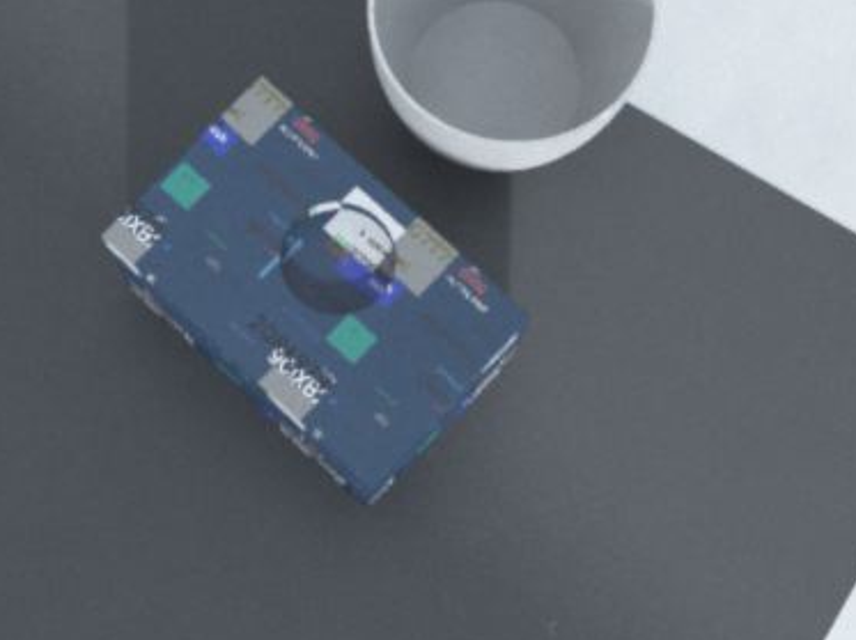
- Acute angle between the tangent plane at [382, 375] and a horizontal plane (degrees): 0
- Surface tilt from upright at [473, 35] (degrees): 90
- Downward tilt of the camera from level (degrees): 77
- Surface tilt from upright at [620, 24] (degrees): 12
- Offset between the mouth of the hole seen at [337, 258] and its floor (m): 0.006
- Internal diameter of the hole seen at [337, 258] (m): 0.027
